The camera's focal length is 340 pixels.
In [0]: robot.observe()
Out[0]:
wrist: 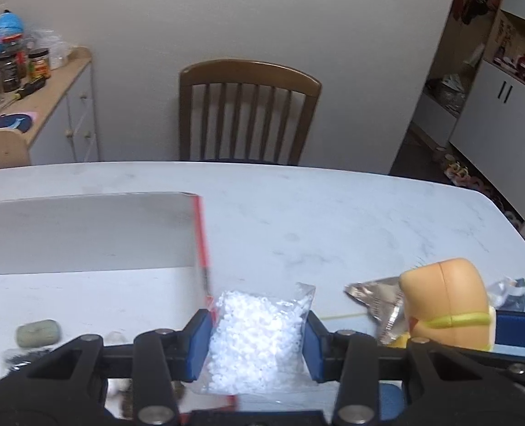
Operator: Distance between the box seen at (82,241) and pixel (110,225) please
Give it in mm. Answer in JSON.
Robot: {"value_mm": 41}
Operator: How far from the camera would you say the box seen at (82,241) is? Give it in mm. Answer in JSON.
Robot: {"value_mm": 332}
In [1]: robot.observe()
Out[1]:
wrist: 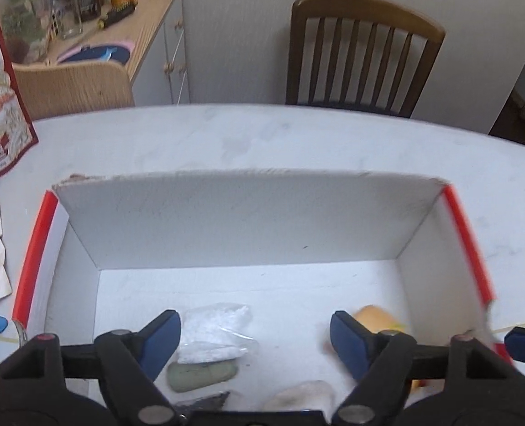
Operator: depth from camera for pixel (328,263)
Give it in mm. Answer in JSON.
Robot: {"value_mm": 295}
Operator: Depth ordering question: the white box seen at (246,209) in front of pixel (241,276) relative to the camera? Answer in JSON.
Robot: {"value": true}
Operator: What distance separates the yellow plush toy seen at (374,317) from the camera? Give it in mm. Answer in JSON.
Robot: {"value_mm": 221}
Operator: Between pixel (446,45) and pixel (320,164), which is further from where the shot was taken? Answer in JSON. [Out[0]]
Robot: {"value": "pixel (446,45)"}
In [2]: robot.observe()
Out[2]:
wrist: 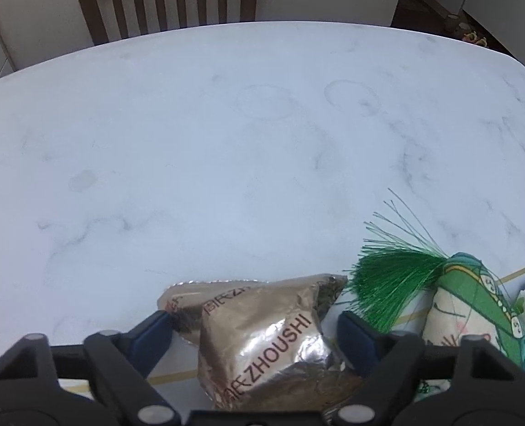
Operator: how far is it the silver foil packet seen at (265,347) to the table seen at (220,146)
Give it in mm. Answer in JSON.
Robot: {"value_mm": 145}
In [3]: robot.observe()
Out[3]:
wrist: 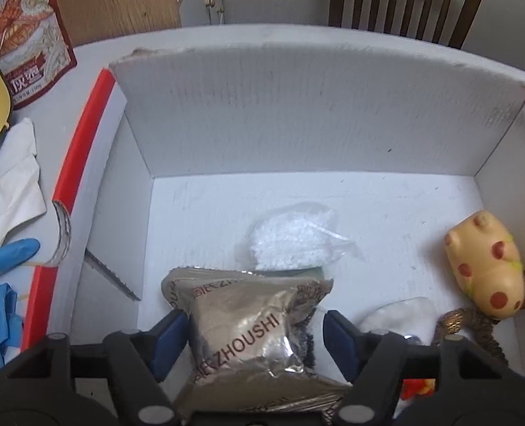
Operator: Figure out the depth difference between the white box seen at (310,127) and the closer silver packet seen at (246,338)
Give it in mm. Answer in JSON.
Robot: {"value_mm": 95}
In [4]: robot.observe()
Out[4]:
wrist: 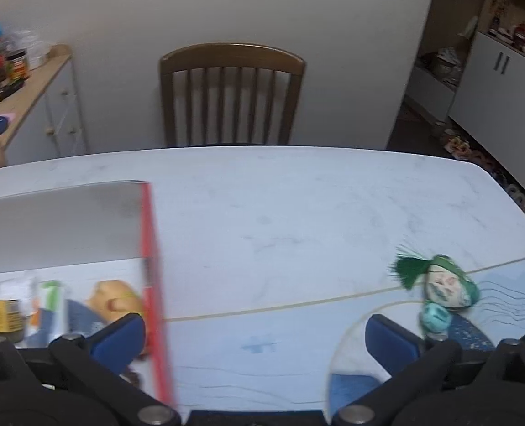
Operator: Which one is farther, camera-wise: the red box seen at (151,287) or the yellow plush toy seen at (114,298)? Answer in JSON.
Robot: {"value": "yellow plush toy"}
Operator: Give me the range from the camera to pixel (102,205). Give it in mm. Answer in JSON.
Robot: {"value_mm": 310}
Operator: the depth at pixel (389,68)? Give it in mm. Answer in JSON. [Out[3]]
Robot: {"value_mm": 178}
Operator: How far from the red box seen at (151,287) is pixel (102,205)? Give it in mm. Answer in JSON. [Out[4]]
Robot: {"value_mm": 125}
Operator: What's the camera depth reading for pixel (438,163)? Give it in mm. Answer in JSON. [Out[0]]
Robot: {"value_mm": 2511}
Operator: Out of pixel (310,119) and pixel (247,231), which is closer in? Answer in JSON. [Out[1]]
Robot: {"value": "pixel (247,231)"}
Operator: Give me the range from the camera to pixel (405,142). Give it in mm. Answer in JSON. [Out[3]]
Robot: {"value_mm": 229}
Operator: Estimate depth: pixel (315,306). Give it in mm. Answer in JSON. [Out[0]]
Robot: {"value_mm": 386}
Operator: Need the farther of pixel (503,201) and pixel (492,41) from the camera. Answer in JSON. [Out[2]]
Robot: {"value": "pixel (492,41)"}
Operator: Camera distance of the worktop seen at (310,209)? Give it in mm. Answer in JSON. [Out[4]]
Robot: {"value_mm": 473}
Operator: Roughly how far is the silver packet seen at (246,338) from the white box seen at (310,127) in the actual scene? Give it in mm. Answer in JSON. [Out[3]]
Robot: {"value_mm": 146}
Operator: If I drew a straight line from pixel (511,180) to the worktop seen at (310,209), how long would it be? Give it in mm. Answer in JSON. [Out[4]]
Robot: {"value_mm": 2291}
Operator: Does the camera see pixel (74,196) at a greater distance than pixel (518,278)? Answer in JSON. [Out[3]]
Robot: {"value": false}
